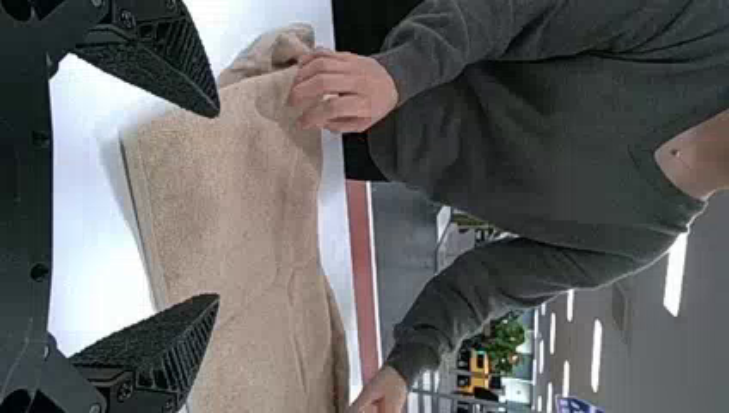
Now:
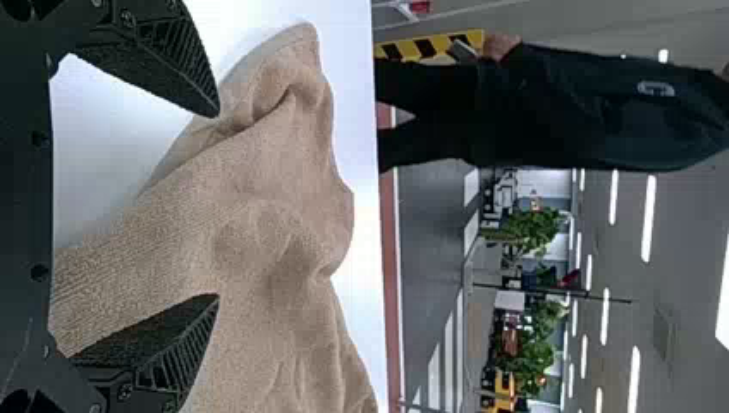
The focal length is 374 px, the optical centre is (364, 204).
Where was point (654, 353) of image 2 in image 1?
[613, 324]
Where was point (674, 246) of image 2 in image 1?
hidden
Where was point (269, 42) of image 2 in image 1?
[243, 45]
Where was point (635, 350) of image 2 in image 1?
[597, 322]
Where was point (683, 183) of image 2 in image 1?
hidden
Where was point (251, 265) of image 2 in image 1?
[236, 232]
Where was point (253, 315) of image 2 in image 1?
[238, 274]
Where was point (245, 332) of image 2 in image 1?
[232, 287]
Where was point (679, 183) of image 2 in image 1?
hidden
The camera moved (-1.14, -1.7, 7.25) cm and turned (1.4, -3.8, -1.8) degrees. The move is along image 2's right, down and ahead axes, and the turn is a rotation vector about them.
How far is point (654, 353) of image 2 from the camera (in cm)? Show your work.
Match in image 1: (613, 324)
Lens distortion: small
Without the rotation = (613, 324) rotated by (-1.4, 3.8, 1.8) degrees = (649, 349)
Parallax in x = 649 - 654 = -5 px, too small to triangulate
Depth ≈ 508.1 cm
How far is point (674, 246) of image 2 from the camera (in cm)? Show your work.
Match in image 1: hidden, so can't triangulate
Depth ≈ 453.3 cm
